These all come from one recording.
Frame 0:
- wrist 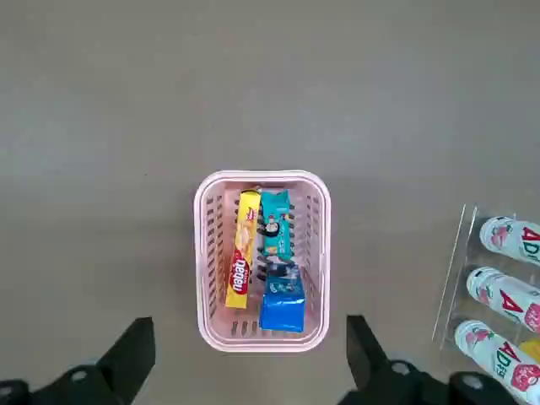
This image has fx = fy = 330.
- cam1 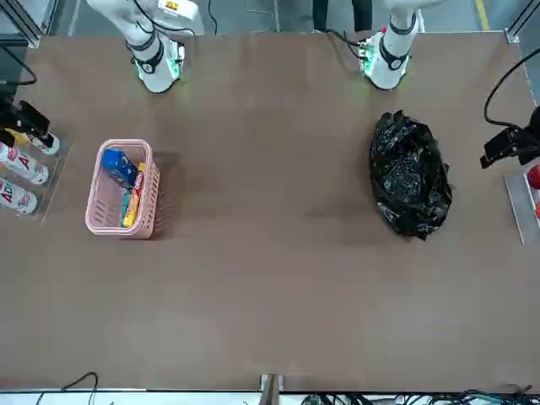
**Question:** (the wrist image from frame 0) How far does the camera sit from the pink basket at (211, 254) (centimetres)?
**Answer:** 52.9

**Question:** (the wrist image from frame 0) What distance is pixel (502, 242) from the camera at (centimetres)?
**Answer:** 56.3

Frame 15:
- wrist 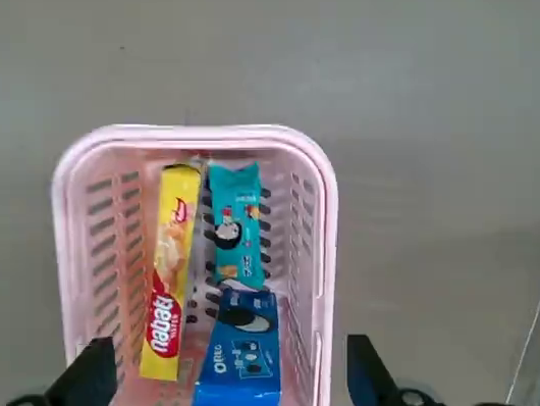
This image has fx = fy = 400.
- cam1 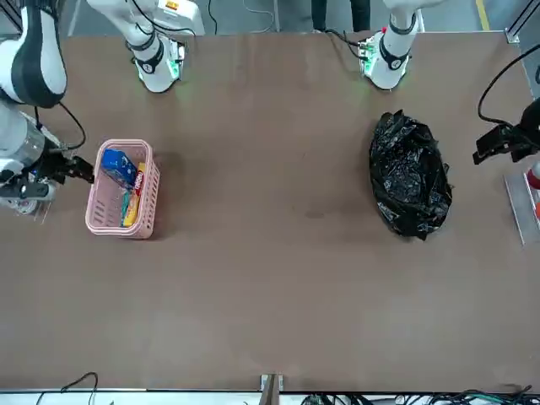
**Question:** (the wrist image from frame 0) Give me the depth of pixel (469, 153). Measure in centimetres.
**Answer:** 61.7

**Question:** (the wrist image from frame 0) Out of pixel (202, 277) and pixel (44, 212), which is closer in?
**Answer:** pixel (202, 277)

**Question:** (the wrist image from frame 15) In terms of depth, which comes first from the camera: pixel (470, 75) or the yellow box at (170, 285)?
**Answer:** yellow box at (170, 285)

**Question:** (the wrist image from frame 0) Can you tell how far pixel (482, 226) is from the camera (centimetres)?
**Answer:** 61.4

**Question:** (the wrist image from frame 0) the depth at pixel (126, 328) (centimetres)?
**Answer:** 65.4

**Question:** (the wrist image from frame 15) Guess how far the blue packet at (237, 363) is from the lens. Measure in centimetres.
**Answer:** 30.3

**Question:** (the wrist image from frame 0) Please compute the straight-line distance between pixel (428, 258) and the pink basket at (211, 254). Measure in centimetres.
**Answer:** 42.0

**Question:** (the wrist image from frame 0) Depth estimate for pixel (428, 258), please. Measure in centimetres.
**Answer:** 63.8

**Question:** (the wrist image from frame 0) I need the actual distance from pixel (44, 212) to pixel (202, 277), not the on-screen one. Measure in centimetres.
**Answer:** 37.8

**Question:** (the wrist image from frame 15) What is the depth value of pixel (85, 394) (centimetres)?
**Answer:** 11.7

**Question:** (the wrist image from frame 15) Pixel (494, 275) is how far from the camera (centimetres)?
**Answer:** 44.8

